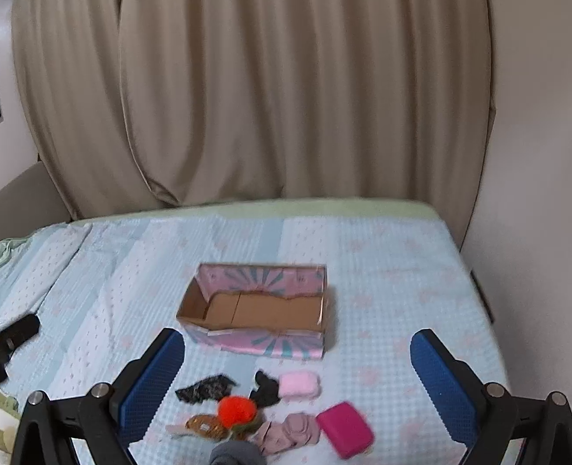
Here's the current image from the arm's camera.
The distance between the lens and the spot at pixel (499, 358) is 363mm.
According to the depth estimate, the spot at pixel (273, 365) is 460mm from the camera.
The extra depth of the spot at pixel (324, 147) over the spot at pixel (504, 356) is 435mm.
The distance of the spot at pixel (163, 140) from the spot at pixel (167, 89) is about 192mm.
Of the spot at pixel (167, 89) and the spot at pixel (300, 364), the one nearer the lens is the spot at pixel (300, 364).
